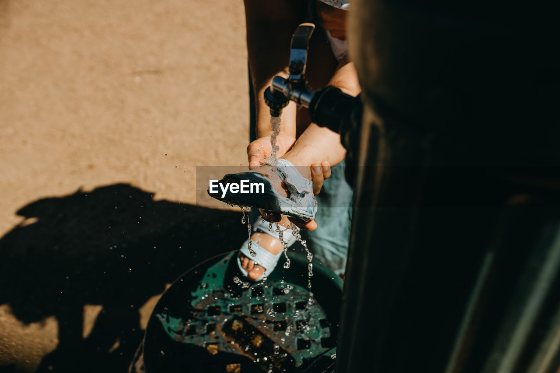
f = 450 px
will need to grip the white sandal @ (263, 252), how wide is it About 5.4cm.
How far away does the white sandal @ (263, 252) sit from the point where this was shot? About 65.4cm.
